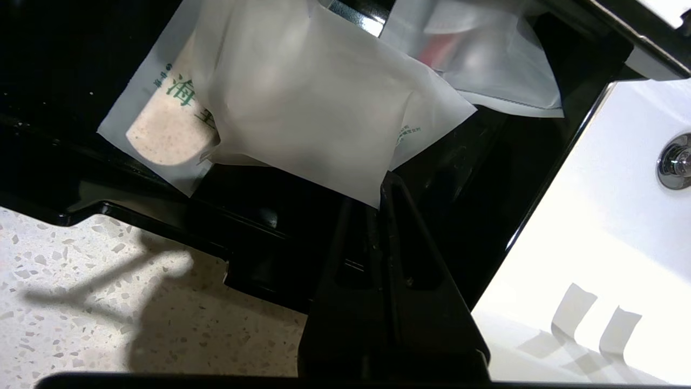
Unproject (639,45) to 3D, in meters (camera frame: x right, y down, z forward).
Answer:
(0.076, -0.040, 0.090)

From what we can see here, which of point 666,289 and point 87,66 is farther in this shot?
point 666,289

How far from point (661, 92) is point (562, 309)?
0.756ft

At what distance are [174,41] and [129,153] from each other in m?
0.043

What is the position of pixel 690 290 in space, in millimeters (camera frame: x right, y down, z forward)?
(394, 105, 396)

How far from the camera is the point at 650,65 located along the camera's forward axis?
0.095m

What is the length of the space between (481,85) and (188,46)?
10.2 centimetres

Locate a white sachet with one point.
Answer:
(302, 108)

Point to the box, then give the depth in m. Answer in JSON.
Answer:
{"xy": [161, 214], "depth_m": 0.113}

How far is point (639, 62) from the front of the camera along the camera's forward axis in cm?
9.6

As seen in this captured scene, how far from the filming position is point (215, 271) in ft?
0.525

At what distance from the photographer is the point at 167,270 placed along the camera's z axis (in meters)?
0.157

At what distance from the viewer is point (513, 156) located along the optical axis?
5.15 inches

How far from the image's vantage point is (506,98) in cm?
12.0

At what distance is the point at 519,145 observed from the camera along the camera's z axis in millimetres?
130

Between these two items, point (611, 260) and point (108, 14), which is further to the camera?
point (611, 260)

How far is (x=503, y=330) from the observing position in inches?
13.49

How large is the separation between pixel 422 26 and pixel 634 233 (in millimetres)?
383

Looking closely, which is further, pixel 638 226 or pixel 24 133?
pixel 638 226
